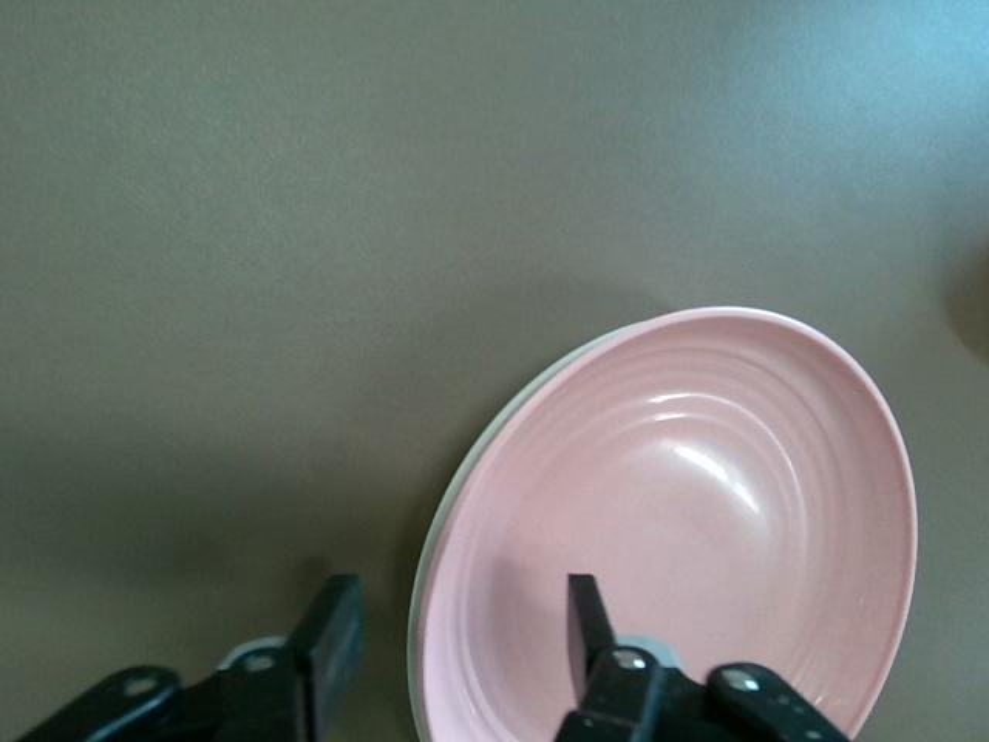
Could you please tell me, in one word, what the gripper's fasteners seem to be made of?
Metal

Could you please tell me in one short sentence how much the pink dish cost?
I can't tell from the photo how much the pink dish cost.

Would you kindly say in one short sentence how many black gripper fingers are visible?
There are two black gripper fingers visible.

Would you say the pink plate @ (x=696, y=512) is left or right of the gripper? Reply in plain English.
Right, no doubt.

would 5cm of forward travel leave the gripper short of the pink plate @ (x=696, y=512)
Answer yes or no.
No

